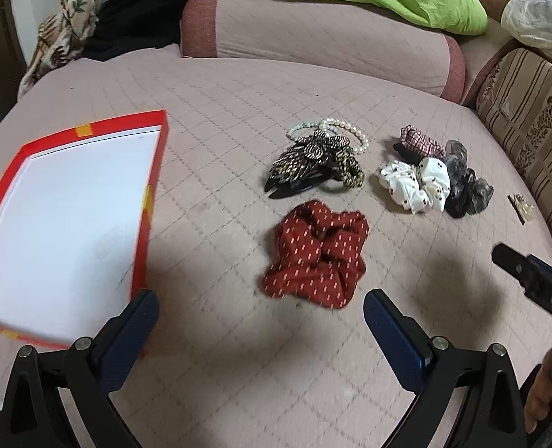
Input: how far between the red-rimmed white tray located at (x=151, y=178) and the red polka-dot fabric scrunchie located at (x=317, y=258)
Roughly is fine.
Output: around 163 mm
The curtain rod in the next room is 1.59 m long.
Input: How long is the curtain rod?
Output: 1.59 m
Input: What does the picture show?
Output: Robot grippers reach over a quilted surface with several scrunchies, some beads and a white tray with a red rim.
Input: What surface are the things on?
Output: They are on a pale, quilted fabric cover.
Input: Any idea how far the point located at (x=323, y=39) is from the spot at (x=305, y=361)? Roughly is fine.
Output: around 605 mm
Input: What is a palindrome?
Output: It is a word or phrase that reads the same forwards and backwards.
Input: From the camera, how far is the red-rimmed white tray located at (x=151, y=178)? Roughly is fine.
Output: around 203 mm
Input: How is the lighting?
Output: Bright and fairly even
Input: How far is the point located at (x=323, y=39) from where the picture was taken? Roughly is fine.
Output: around 439 mm
